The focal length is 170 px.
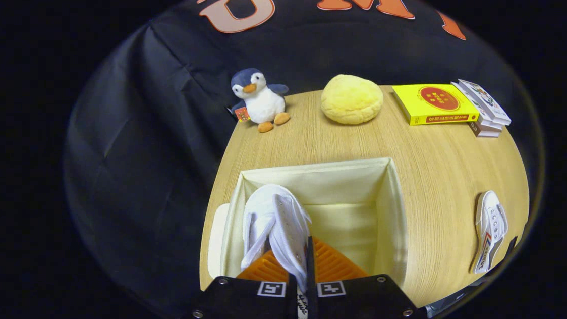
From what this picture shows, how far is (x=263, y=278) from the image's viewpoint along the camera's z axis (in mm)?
74

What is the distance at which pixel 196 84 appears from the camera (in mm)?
689

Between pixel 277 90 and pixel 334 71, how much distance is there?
28.2cm

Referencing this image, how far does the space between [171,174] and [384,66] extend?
1070 millimetres

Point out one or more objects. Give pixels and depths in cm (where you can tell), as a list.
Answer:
- white canvas shoe (276, 220)
- open cream fabric storage box (346, 184): 19.8 cm
- light wooden table (443, 169): 24.1 cm

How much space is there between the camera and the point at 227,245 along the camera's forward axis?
0.552ft

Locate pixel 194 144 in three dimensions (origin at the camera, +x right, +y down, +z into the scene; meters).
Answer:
(-0.483, -0.103, 0.809)

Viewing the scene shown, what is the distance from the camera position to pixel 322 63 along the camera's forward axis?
21.02 inches

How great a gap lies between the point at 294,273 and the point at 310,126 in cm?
43.8

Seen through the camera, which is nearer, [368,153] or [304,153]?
[368,153]

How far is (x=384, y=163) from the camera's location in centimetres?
15.2

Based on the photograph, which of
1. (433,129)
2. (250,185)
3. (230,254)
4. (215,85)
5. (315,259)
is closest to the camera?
(315,259)

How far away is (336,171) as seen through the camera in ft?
0.57

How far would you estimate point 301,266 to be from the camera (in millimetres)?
88

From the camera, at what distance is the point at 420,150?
0.29 m

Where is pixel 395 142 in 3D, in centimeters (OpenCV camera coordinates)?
(26.9, -5.5, 33.5)

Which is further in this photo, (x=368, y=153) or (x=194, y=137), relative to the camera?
(x=194, y=137)

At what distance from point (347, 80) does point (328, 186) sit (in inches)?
12.72
